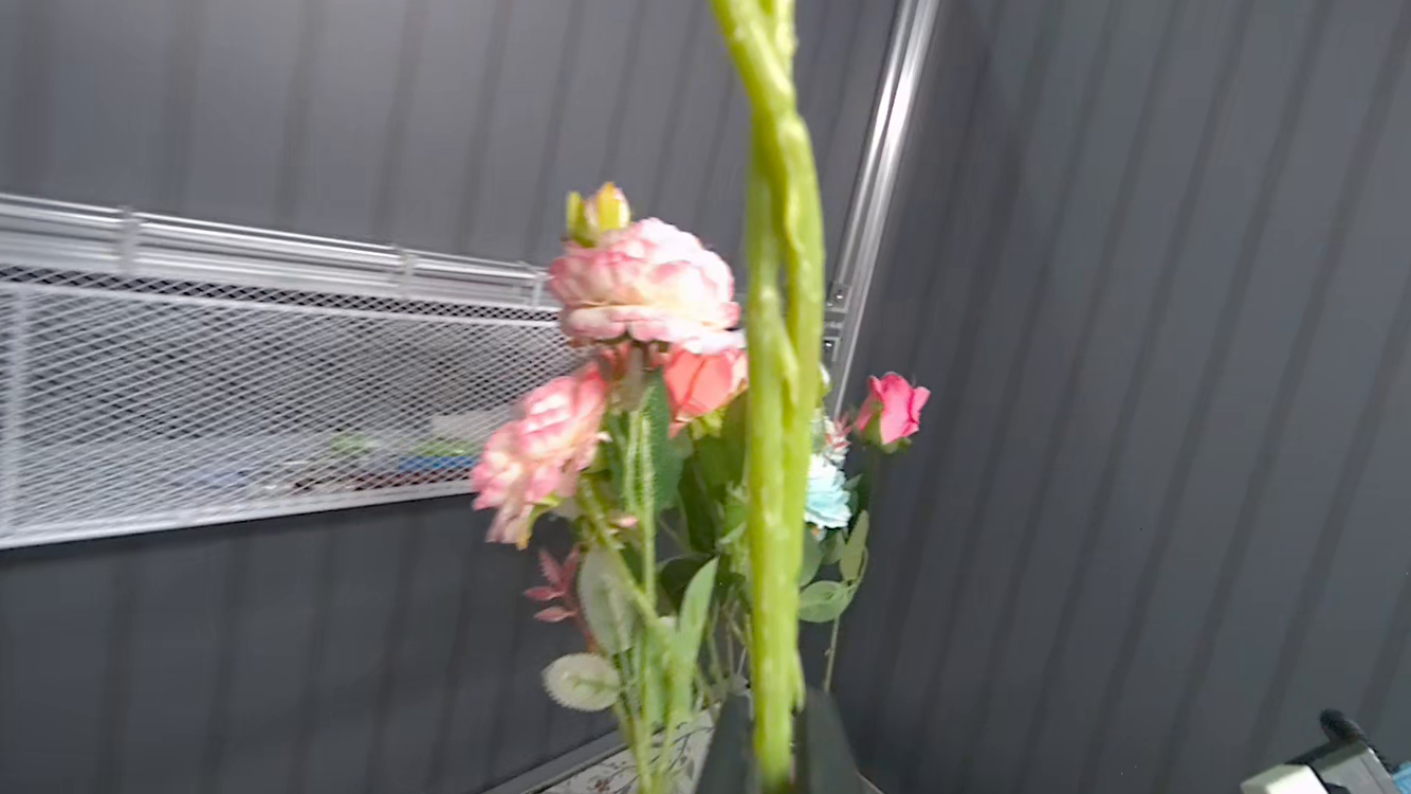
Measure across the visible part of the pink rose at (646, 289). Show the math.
Real size ≈ 4.7 cm
Endpoints: (643, 341), (652, 218)
Size in pixels = √((652 - 643)² + (341 - 218)²) = 123 px
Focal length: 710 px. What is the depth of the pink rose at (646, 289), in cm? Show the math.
Depth = focal length · real size / size in pixels = 710 · 4.7 / 123 = 27.1 cm
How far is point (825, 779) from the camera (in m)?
0.076
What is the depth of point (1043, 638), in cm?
73.0
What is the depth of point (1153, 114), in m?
0.681
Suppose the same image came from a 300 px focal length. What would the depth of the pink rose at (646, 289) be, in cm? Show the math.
Depth = focal length · real size / size in pixels = 300 · 4.7 / 123 = 11.5 cm
